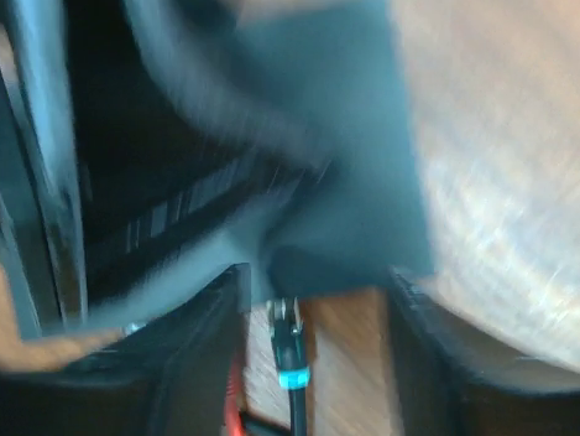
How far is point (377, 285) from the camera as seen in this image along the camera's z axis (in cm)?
16.1

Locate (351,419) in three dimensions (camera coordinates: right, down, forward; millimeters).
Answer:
(25, 80, 192)

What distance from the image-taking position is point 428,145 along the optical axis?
178 millimetres

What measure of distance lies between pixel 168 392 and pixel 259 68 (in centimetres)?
11.5

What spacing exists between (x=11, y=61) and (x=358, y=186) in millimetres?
105

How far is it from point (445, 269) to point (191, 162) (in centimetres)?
11.0

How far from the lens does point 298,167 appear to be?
143 millimetres

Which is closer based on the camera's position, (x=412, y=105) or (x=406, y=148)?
(x=406, y=148)

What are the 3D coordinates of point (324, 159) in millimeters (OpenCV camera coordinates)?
(11, -19, 157)

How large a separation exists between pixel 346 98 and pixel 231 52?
42mm

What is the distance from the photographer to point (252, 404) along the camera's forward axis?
19.8 cm

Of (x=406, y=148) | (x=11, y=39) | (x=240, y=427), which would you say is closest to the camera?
(x=11, y=39)

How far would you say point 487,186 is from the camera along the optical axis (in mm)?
175

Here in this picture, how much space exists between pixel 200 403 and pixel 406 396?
0.043 metres

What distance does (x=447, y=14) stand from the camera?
6.79 inches

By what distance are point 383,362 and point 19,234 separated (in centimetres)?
14.2

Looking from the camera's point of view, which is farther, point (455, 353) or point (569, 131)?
point (569, 131)

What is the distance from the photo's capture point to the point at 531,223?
0.174 metres

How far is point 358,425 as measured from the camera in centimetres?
19.2

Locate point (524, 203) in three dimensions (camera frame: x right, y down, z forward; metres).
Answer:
(0.086, -0.005, 0.173)

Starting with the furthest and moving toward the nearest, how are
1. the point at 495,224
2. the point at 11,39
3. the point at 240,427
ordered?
the point at 240,427, the point at 495,224, the point at 11,39

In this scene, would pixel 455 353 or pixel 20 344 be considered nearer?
pixel 455 353

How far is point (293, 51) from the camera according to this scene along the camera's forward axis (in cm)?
15.8
